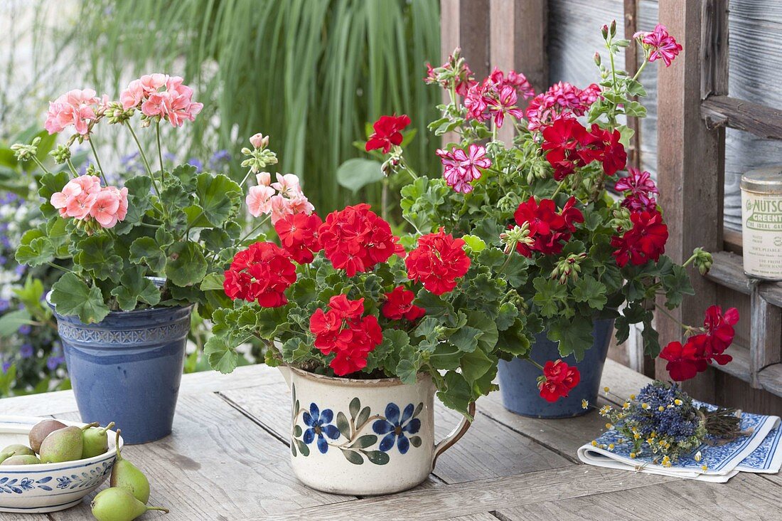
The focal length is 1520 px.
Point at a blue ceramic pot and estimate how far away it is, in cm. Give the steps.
Location: (128, 368)
Edges: (112, 312), (147, 440)
Apparent span = sqrt((147 - 112)**2 + (440 - 312)**2) = 133 px
Actual span ~ 14.9 cm
Depth = focal length * actual span / apparent span = 1520 * 14.9 / 133 = 170.3 cm
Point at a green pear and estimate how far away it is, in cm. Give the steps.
Location: (129, 476)
Edges: (116, 429), (145, 502)
Apparent span = sqrt((145 - 116)**2 + (502 - 429)**2) = 79 px
Actual span ~ 7.8 cm
Depth = focal length * actual span / apparent span = 1520 * 7.8 / 79 = 150.1 cm
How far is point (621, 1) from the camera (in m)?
2.003
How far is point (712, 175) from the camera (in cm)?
179.8
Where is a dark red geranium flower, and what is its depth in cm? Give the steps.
Location: (357, 239)
Edges: (319, 231), (404, 249)
Apparent span = sqrt((404 - 319)**2 + (249 - 231)**2) = 87 px
Actual span ~ 8.3 cm
Depth = focal length * actual span / apparent span = 1520 * 8.3 / 87 = 145.0 cm
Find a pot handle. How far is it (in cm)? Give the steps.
Location: (454, 434)
Edges: (431, 468), (475, 403)
Apparent span = sqrt((475 - 431)**2 + (468 - 403)**2) = 78 px
Actual span ~ 8.2 cm
Depth = focal length * actual span / apparent span = 1520 * 8.2 / 78 = 159.8 cm
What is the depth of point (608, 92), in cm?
167.1
